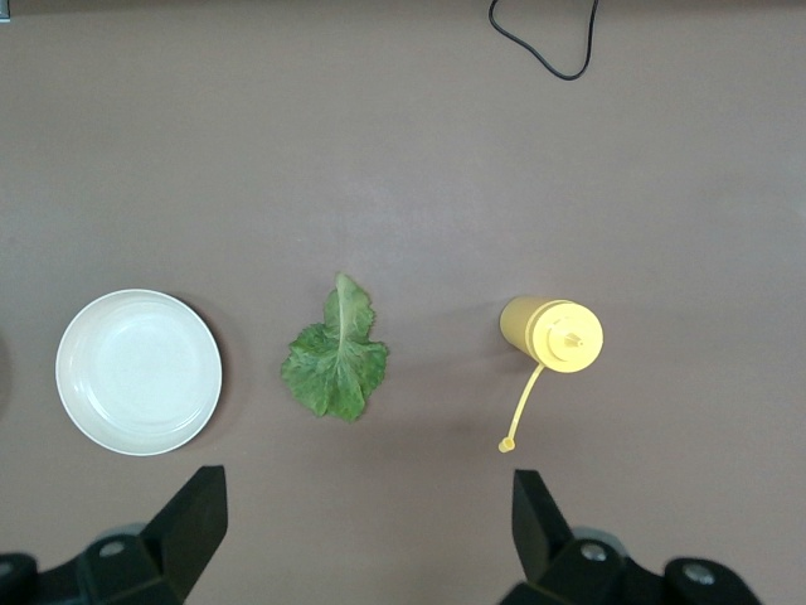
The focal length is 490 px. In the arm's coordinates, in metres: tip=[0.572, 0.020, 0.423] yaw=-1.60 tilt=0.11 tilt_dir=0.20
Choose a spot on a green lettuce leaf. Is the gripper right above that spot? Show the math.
Green lettuce leaf: pixel (334, 366)
Spot straight below the gripper: (402, 349)
Offset right in the picture: about -0.083 m
Offset up in the picture: about -0.017 m
Picture right, in the arm's axes = (cos(yaw), sin(yaw)) = (cos(-1.60), sin(-1.60)) = (-0.029, -1.000)
Picture up, in the arm's axes = (-sin(yaw), cos(yaw)) = (1.000, -0.029)
Move = offset right * picture right + offset up * picture up = -0.083 * (-0.029, -1.000) + (-0.017) * (1.000, -0.029) = (-0.015, 0.083) m
Target = tip + move = (0.572, 0.020) + (-0.015, 0.083) = (0.557, 0.103) m
Distance to move = sqrt((-0.015)^2 + 0.083^2) = 0.084 m
Lined up (within 0.02 m)? 0.084 >= 0.02, so no
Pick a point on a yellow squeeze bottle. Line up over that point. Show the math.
Yellow squeeze bottle: pixel (558, 333)
Spot straight below the gripper: (402, 349)
Offset right in the picture: about 0.137 m
Offset up in the picture: about 0.030 m
Picture right, in the arm's axes = (cos(yaw), sin(yaw)) = (cos(-1.60), sin(-1.60)) = (-0.029, -1.000)
Picture up, in the arm's axes = (-sin(yaw), cos(yaw)) = (1.000, -0.029)
Move = offset right * picture right + offset up * picture up = 0.137 * (-0.029, -1.000) + 0.030 * (1.000, -0.029) = (0.026, -0.138) m
Target = tip + move = (0.572, 0.020) + (0.026, -0.138) = (0.598, -0.118) m
Distance to move = sqrt(0.026^2 + (-0.138)^2) = 0.140 m
Already lined up (within 0.02 m)? 0.140 >= 0.02, so no
